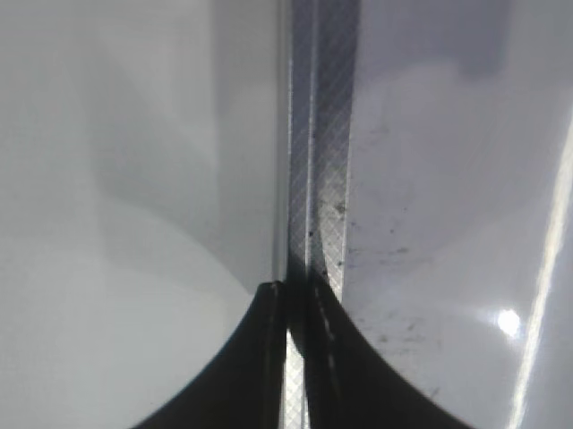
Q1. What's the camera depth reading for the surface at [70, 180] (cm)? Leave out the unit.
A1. 10.4

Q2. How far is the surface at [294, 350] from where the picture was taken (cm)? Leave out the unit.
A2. 12.6

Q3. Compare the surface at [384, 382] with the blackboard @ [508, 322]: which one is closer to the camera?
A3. surface at [384, 382]

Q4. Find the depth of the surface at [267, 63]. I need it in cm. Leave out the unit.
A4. 10.1

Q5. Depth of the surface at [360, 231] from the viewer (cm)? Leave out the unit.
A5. 11.7

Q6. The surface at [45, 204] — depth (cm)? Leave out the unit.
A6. 10.5

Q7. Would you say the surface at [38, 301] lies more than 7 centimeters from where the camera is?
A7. Yes.

